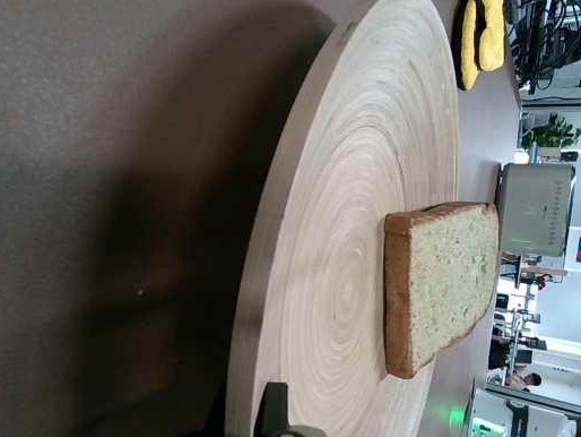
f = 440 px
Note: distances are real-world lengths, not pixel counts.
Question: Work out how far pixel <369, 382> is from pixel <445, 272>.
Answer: About 97mm.

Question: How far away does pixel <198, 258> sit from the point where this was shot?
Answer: About 156mm.

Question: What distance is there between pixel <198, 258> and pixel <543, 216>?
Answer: About 1213mm.

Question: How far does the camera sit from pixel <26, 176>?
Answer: About 100mm.

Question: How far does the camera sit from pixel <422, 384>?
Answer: About 377mm.

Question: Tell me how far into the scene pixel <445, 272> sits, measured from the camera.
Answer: About 319mm.

